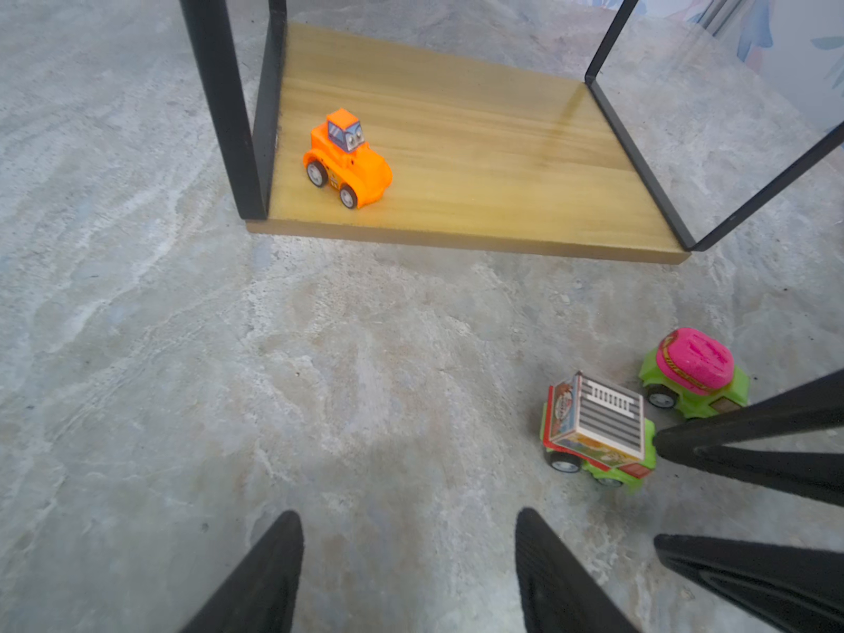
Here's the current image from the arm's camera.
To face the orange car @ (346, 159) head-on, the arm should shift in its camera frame up.
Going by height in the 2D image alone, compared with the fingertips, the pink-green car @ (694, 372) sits higher.
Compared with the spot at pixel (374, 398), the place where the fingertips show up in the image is lower.
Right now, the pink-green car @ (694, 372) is 15.9 centimetres from the gripper tips.
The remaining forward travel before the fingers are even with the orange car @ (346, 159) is 14.0 centimetres.
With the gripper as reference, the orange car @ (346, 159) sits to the left.
